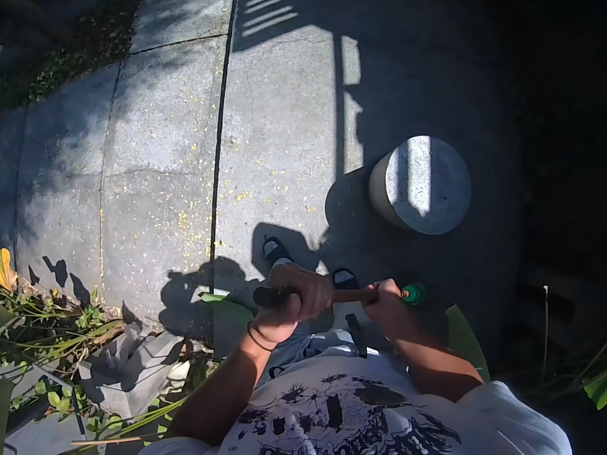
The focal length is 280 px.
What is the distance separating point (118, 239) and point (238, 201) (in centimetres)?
101.1

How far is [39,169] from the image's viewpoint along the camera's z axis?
5.304 ft

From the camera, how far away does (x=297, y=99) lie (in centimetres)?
142.7

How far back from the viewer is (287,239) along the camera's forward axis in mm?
1459

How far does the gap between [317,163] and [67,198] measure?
1.98 meters

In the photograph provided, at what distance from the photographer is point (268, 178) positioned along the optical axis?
57.43 inches

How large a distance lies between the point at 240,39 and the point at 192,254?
1.38m

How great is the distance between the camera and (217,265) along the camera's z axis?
1488mm

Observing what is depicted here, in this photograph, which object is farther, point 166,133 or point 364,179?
point 166,133

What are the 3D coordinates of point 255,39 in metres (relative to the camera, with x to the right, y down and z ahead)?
(-0.237, -1.141, 1.401)

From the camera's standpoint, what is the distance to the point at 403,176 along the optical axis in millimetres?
1047

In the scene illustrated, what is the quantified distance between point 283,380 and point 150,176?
1674 millimetres

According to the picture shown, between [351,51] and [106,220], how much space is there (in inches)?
78.57

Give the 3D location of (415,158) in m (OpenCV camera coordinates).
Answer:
(0.451, -0.272, 1.036)

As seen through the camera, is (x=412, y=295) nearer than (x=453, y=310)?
No

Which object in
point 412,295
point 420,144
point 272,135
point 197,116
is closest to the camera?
point 412,295

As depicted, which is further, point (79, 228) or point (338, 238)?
point (79, 228)

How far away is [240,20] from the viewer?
4.529ft

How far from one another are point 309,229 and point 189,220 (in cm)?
75.3

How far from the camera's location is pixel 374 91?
55.71 inches

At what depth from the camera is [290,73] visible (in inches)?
55.84

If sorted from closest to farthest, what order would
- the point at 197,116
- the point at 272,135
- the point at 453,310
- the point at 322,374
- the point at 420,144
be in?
the point at 322,374
the point at 453,310
the point at 420,144
the point at 272,135
the point at 197,116

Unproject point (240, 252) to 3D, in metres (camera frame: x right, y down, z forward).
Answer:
(-0.334, 0.134, 1.458)
